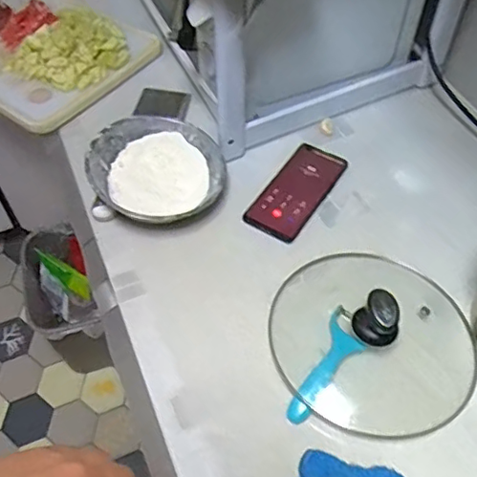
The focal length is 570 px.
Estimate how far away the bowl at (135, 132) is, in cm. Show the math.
Edges: (84, 171), (227, 171)
Actual size across the line of sight ≈ 19.6 cm
Size in the image = 227 - 84 = 143 px
Distance = focal length · actual size / size in the image = 570 · 19.6 / 143 = 78.1 cm
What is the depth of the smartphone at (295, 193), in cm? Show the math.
Edges: (325, 151), (264, 232)
Actual size across the line of sight ≈ 14.0 cm
Size in the image = √((325 - 264)² + (232 - 151)²) = 101 px
Distance = focal length · actual size / size in the image = 570 · 14.0 / 101 = 79.0 cm
